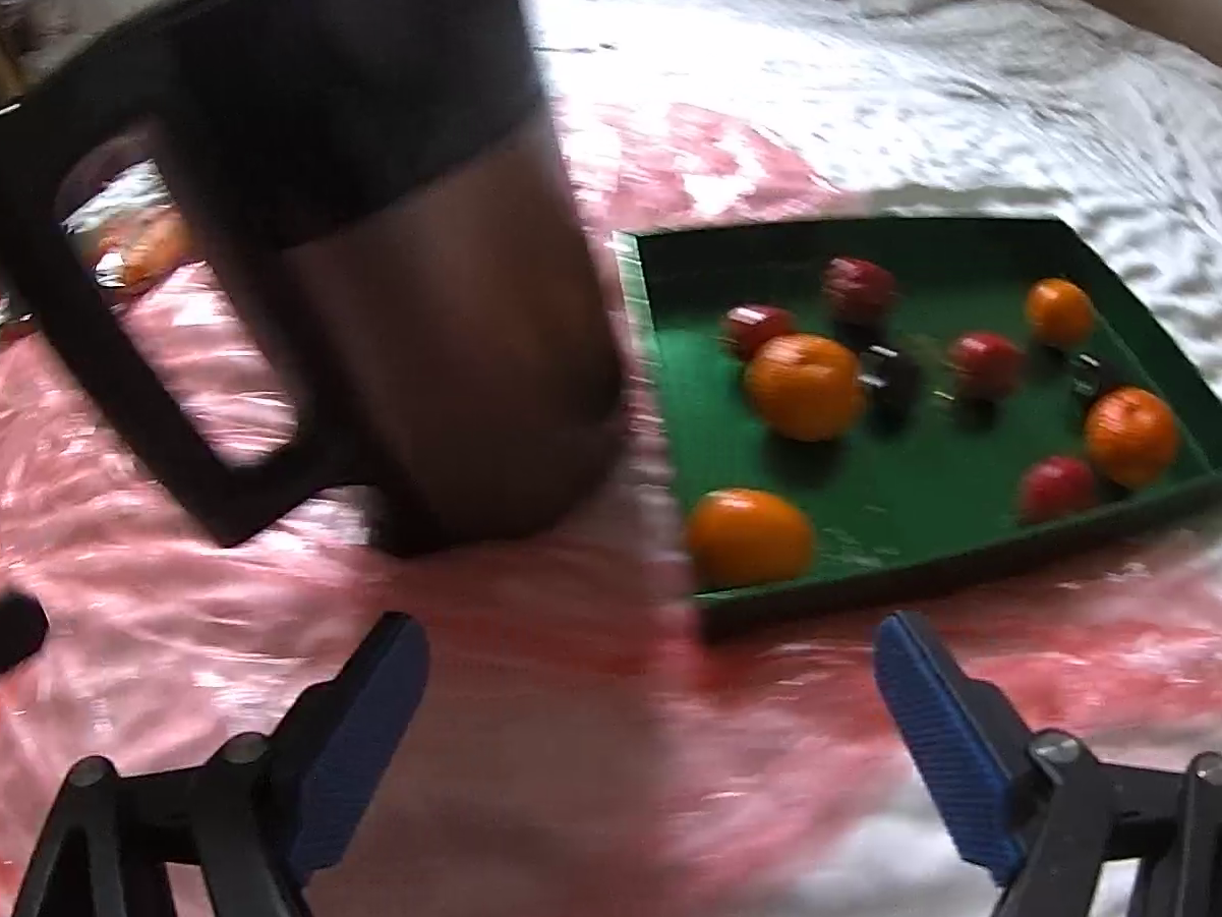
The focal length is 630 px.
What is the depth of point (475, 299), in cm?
18.1
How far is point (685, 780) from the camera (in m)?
0.161
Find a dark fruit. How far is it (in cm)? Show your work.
Pixel: (750, 324)
Endpoints: (724, 344), (781, 308)
Size in the image = √((781 - 724)² + (344 - 308)²) = 67 px
Actual size ≈ 3.1 cm
Distance from the camera = focal length · actual size / size in the image = 630 · 3.1 / 67 = 29.1 cm
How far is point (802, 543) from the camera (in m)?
0.204
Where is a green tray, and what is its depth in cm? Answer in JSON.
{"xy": [914, 513], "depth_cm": 24.1}
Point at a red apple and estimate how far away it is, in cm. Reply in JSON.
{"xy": [1061, 484], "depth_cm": 21.7}
